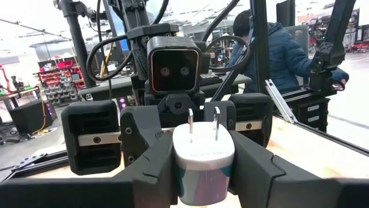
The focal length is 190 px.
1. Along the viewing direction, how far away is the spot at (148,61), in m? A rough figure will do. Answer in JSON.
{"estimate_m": 0.16}
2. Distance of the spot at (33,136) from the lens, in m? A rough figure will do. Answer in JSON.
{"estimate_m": 3.37}
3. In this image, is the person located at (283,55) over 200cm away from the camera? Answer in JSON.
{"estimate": false}
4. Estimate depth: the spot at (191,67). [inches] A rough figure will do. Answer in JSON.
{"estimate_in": 7}
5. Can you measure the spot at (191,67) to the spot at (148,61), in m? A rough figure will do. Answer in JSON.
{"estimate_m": 0.04}
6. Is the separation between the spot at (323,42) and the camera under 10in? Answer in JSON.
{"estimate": false}
